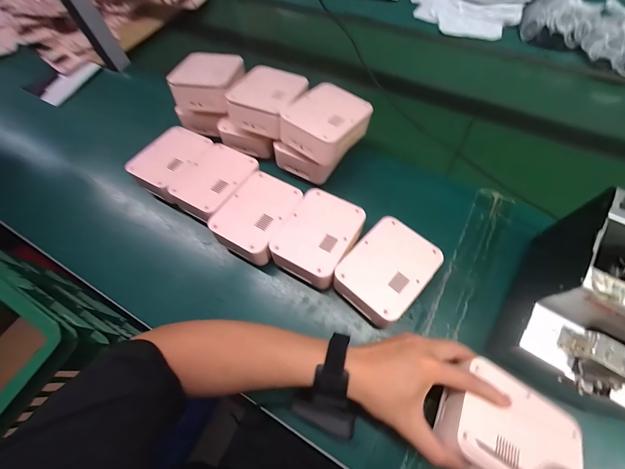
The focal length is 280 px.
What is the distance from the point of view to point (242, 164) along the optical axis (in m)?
0.469

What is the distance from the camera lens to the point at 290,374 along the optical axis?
0.295 metres

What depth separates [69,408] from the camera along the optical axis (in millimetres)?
221

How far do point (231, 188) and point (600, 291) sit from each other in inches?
17.46

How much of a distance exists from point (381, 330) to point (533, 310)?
0.175 m

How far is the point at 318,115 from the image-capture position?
0.415 m

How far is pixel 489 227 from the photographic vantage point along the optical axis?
0.435 m

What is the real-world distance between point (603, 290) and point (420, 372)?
17.5 centimetres

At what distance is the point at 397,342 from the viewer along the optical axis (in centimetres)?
31.1

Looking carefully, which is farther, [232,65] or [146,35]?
[146,35]

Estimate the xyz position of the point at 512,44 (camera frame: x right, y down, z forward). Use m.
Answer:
(0.461, -0.439, 0.650)

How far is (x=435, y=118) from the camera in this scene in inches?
21.37

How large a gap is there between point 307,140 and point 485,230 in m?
0.305

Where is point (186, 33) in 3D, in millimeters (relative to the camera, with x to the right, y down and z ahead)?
(-378, -601, 844)

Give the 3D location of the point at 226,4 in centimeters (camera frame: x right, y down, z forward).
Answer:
(-26.9, -72.5, 88.7)

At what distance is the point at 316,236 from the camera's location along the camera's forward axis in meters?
0.396

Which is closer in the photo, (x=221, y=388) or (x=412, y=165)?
(x=221, y=388)

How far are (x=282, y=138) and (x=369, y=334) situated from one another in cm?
31.8

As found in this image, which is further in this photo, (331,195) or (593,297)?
(331,195)

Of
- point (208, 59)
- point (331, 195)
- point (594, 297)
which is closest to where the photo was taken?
point (594, 297)

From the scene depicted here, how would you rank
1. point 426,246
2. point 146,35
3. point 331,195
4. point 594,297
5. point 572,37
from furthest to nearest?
1. point 146,35
2. point 572,37
3. point 331,195
4. point 426,246
5. point 594,297

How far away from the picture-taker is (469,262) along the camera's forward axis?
1.363 feet

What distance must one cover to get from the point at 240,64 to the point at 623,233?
0.607 metres
